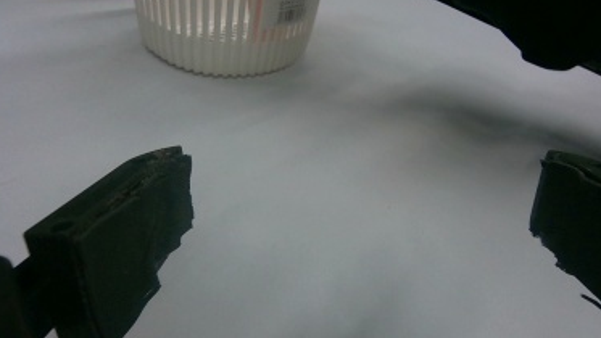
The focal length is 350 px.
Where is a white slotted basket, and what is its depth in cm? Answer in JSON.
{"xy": [227, 16], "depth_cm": 23.9}
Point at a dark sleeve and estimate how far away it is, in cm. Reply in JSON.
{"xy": [566, 28], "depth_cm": 24.3}
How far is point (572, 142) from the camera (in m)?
0.334
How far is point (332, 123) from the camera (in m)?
0.266
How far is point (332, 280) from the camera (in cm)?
16.9
